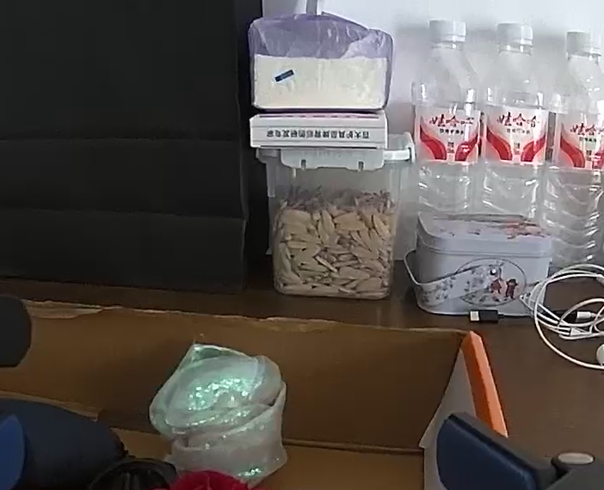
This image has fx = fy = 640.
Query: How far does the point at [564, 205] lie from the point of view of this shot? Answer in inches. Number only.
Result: 21.5
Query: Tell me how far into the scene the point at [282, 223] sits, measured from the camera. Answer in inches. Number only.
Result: 20.0
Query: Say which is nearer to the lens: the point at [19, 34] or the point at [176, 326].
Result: point at [176, 326]
